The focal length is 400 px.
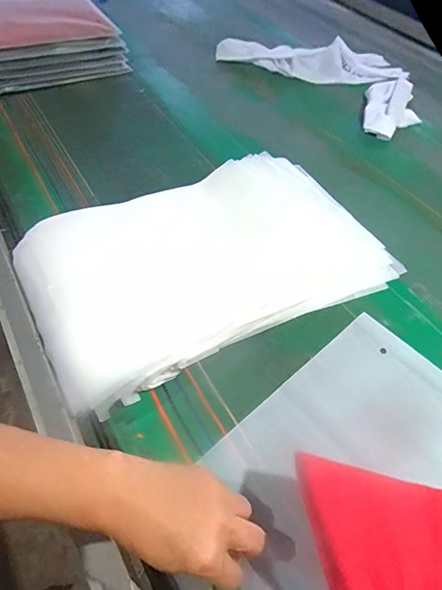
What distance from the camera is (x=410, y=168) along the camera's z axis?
2.662 feet

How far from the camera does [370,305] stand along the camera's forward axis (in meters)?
0.55

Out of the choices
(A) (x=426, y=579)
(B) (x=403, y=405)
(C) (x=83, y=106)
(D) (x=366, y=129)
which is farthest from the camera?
(C) (x=83, y=106)

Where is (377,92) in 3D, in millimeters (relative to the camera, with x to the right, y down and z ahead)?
(364, -471, 928)

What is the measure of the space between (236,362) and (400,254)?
354 millimetres

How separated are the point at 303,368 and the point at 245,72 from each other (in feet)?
2.88

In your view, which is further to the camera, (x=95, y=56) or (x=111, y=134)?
(x=111, y=134)

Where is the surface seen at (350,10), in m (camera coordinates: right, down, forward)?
(0.571, -1.248, 1.754)

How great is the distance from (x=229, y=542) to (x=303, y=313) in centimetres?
30.0

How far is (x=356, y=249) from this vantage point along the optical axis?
584 millimetres

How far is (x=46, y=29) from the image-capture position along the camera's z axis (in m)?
0.90

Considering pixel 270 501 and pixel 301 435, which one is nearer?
pixel 270 501

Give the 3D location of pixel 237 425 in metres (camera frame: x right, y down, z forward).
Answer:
(0.018, 0.141, 0.430)

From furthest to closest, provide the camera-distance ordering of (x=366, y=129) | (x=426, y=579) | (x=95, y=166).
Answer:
(x=95, y=166) > (x=366, y=129) > (x=426, y=579)

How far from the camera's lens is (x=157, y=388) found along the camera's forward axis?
17.56 inches

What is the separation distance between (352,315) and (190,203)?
289mm

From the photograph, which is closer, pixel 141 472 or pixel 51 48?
pixel 141 472

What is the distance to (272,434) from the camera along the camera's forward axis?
17.36 inches

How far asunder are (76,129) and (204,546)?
1.07 metres

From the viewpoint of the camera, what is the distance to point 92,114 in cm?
104.2

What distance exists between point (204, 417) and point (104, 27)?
0.93 metres

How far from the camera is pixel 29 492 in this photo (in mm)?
271

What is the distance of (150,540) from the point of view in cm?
28.7
